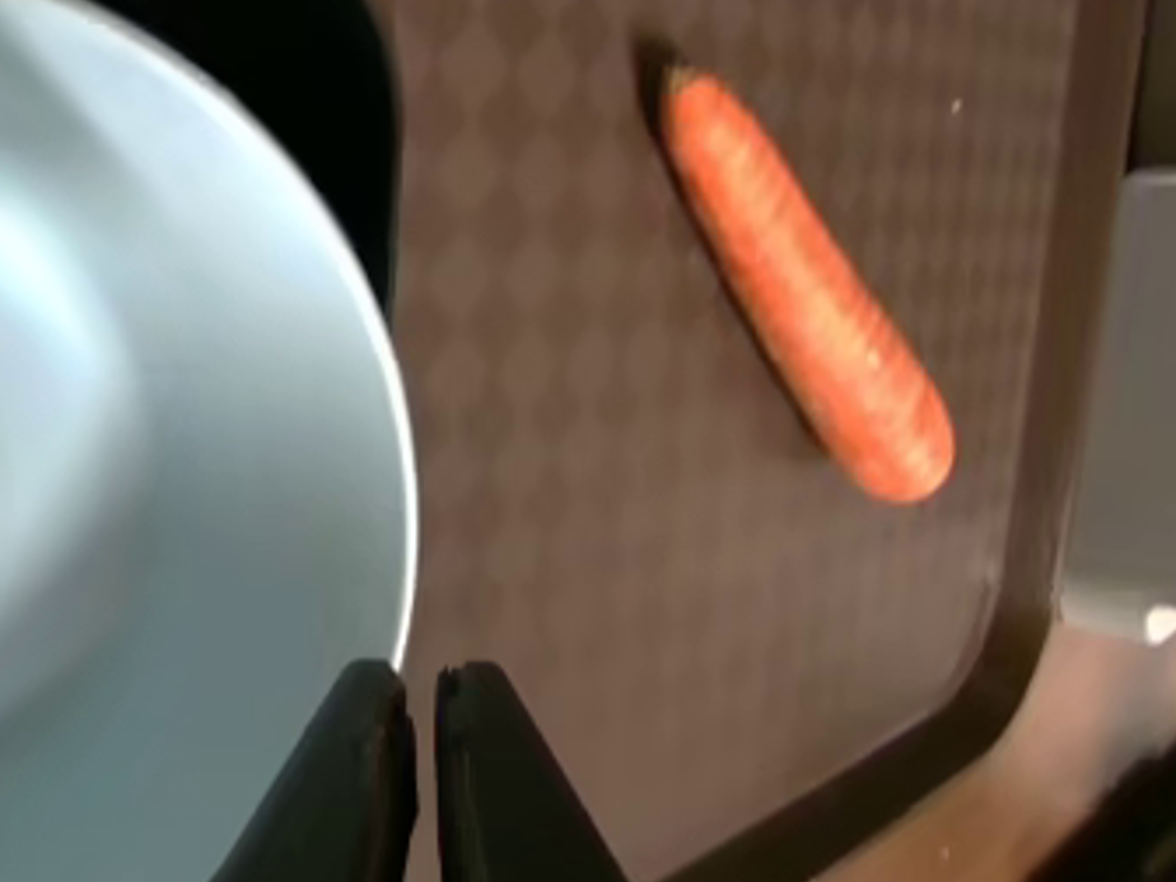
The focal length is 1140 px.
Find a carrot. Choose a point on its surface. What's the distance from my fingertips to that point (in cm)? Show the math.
Where the fingertips would meet: at (420, 723), depth: about 9.5 cm
Carrot: at (848, 365), depth: about 24.3 cm
Forward = object depth - fingertip depth = 24.3 - 9.5 = 14.8 cm
Right of the fingertips: about 9.0 cm
Down from the fingertips: about -2.4 cm
Total distance = sqrt(forward^2 + right^2 + down^2) = sqrt(14.8^2 + 9.0^2 + (-2.4)^2) = 17.5 cm
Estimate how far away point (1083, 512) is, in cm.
40.4
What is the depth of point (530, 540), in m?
0.215
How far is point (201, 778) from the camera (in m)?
0.135
